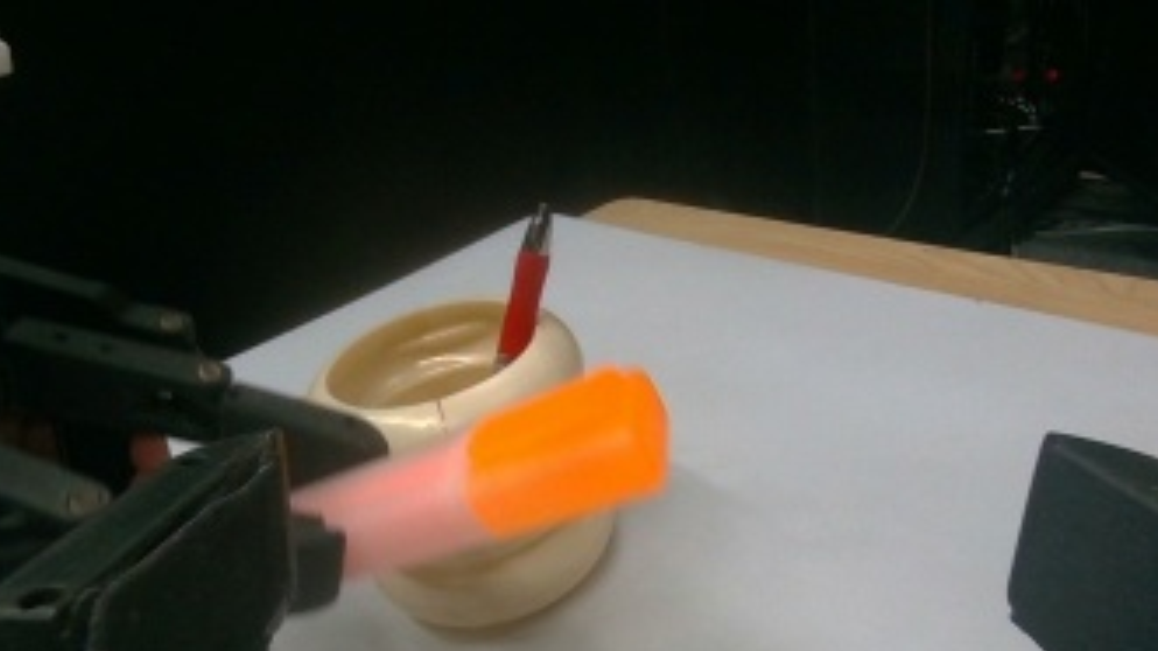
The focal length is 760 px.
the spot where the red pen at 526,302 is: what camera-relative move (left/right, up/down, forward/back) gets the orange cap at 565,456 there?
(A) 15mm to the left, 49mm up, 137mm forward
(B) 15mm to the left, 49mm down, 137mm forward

(A)

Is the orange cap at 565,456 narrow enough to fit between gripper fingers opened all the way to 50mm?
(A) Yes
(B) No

(A)

